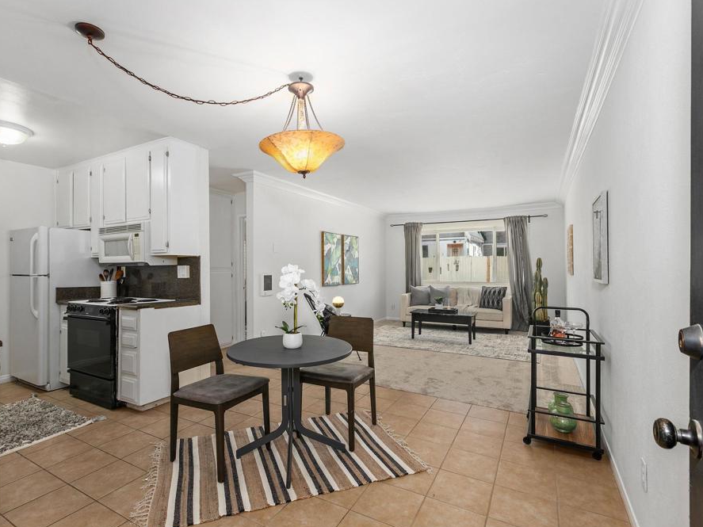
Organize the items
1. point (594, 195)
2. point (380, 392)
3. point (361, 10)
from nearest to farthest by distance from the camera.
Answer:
point (361, 10), point (594, 195), point (380, 392)

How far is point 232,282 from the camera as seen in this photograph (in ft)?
18.9

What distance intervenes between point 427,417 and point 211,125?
306 cm

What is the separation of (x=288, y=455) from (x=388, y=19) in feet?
7.94

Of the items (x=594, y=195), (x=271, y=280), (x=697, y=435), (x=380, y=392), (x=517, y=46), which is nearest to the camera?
(x=697, y=435)

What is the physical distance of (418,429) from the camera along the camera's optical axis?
2.91m

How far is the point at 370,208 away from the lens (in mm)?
7798

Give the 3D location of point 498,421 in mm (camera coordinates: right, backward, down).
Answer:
(1158, -3078, 1262)

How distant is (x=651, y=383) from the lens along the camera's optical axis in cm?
157

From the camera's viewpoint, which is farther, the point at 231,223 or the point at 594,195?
the point at 231,223

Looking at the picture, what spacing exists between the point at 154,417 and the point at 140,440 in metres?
0.42

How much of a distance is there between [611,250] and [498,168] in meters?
2.69

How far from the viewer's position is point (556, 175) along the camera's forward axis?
521cm

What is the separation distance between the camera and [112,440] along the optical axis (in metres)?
2.66

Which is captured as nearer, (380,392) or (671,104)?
(671,104)

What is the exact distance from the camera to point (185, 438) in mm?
2680

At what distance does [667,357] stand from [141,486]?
2595 millimetres

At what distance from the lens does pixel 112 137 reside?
3.39m

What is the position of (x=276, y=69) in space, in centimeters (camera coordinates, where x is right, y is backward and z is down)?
(-46, -228, -119)

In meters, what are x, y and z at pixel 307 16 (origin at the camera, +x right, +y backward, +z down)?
(-0.21, -1.81, -1.19)

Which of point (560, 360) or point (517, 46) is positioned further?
point (560, 360)

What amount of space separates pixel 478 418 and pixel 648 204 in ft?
7.11

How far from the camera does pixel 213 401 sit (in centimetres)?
214
